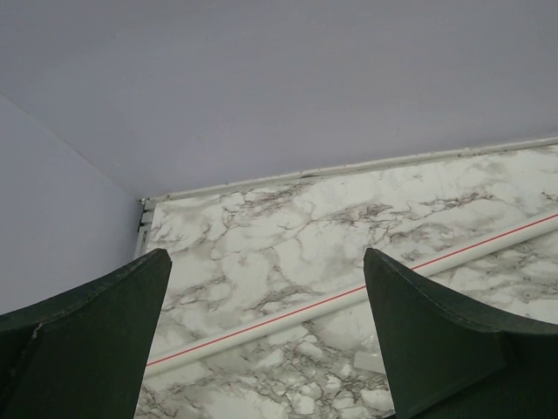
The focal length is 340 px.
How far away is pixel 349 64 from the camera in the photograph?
1.370 ft

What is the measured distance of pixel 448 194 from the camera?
51.5cm

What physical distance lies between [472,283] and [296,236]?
256 mm

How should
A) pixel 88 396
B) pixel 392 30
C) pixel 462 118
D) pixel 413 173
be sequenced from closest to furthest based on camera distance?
pixel 88 396, pixel 392 30, pixel 462 118, pixel 413 173

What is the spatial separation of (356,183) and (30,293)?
50.7cm

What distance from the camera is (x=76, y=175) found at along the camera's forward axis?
1.853ft

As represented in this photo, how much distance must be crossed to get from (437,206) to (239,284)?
32.6cm

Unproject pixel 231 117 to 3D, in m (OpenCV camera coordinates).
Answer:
(-0.074, -0.141, 0.502)

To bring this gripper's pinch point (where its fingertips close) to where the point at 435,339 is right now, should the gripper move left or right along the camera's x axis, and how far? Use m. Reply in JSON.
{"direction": "right", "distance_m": 0.043}

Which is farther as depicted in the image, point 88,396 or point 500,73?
point 500,73

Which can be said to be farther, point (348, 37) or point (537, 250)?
point (537, 250)

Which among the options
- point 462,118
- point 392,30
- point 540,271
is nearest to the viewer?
point 392,30

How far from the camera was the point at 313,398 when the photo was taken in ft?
1.427

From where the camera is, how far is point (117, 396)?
0.102 m

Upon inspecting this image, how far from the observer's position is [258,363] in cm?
47.4

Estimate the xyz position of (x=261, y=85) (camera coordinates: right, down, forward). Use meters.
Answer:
(-0.026, -0.169, 0.448)

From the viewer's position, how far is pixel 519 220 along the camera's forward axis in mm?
468

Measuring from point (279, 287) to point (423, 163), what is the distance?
0.998 feet

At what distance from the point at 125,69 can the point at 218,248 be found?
30.0 cm

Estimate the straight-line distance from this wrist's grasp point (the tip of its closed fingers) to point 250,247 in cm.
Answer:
42.1

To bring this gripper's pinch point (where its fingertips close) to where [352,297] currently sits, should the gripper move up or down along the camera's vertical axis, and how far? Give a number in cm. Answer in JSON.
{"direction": "down", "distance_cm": 9.5}

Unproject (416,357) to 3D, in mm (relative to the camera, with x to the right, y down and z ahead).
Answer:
(37, 39, 92)

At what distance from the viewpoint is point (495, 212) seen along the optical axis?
482mm

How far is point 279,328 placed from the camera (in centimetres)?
48.2

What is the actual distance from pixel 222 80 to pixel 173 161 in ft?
0.688

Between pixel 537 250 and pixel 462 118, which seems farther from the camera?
pixel 462 118

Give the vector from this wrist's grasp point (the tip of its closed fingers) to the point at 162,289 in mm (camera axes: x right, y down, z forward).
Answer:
(-43, 13, -7)
